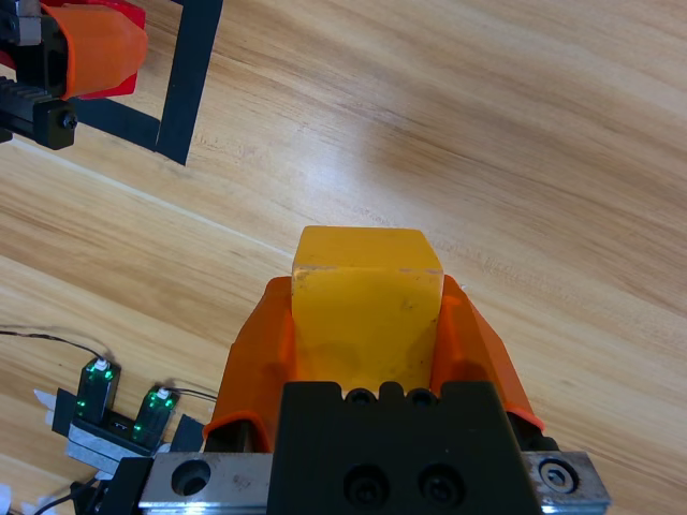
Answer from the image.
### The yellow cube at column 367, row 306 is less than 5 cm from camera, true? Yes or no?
no

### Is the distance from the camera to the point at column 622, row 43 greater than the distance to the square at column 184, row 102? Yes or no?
no

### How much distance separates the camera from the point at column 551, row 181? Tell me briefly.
Depth: 22.9 cm.

